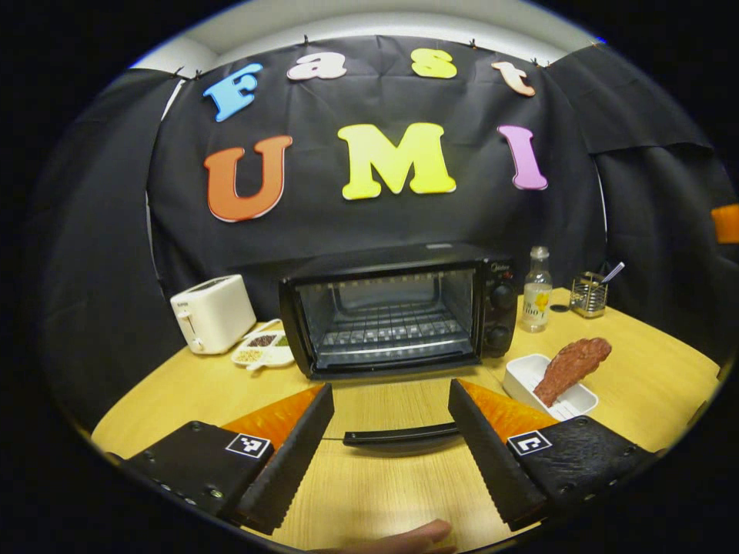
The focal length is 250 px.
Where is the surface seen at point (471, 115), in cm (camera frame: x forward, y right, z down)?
(59.3, 31.8, -60.9)

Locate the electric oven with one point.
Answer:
(395, 312)

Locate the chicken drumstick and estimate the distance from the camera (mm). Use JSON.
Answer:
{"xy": [570, 368], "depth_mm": 183}

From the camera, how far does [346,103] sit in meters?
0.59

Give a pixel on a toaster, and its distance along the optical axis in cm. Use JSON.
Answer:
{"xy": [212, 312], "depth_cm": 42.9}

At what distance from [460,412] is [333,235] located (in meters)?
0.58

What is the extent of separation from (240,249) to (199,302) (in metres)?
0.27

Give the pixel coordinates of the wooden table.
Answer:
(641, 385)

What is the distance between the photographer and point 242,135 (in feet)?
1.93

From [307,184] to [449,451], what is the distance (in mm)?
703

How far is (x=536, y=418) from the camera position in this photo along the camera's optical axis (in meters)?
0.07

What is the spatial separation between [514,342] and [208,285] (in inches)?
26.03

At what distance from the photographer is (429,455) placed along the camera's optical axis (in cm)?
18.2

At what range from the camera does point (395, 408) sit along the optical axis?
271mm

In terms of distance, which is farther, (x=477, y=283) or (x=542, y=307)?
(x=542, y=307)

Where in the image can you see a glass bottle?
[537,291]

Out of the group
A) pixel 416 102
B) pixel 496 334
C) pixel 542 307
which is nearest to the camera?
pixel 496 334

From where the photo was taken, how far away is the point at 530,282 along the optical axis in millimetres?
375

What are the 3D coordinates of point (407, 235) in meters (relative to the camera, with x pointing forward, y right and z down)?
(0.637, 0.100, -0.124)

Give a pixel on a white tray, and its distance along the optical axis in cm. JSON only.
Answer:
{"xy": [527, 375], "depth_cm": 25.6}

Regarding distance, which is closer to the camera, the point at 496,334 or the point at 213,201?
the point at 496,334

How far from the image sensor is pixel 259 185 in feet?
2.01

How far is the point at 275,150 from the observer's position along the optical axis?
59.9 cm
